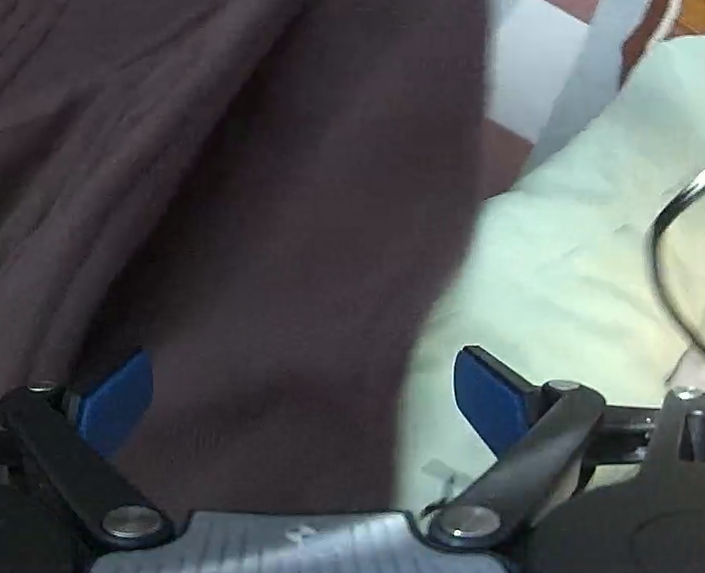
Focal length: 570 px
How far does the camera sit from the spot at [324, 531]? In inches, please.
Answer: I'd estimate 2.5in.
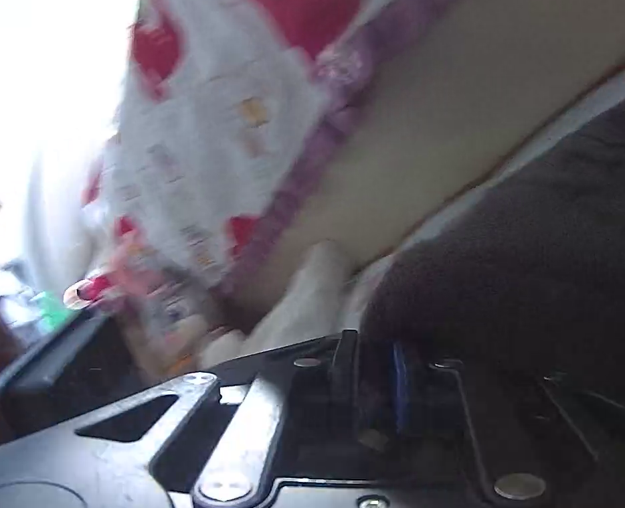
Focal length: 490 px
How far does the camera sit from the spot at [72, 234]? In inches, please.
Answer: I'd estimate 55.7in.
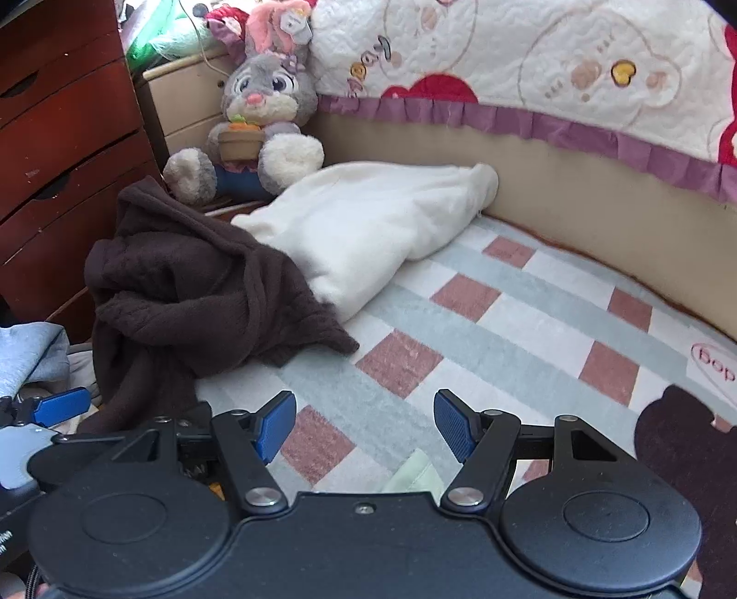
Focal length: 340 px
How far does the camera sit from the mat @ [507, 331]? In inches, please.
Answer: I'd estimate 13.9in.
